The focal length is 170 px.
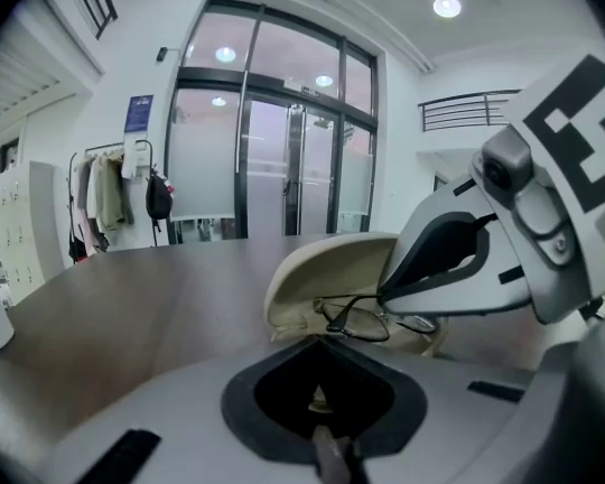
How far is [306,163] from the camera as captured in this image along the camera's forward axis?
2.431 metres

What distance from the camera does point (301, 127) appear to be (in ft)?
7.393

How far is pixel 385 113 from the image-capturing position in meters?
2.482

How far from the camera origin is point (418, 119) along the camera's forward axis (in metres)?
2.793

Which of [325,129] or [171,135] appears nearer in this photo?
[171,135]

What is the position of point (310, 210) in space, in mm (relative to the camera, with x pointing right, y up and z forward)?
(130, 505, 2648)

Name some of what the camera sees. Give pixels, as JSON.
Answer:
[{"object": "glasses", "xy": [361, 318]}]

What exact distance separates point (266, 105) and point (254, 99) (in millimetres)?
177

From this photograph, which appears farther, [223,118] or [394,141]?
[394,141]

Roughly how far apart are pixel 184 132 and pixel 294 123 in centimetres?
146.6

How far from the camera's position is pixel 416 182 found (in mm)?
3160

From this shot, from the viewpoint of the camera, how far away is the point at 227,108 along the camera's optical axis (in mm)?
1810

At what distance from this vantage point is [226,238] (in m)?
2.274

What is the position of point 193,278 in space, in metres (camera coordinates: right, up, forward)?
(-0.185, -0.060, 0.258)

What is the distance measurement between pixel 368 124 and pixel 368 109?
377 mm

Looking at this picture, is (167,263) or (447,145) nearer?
(167,263)

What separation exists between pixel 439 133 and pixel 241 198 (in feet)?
12.888

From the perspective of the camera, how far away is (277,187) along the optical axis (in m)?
2.354
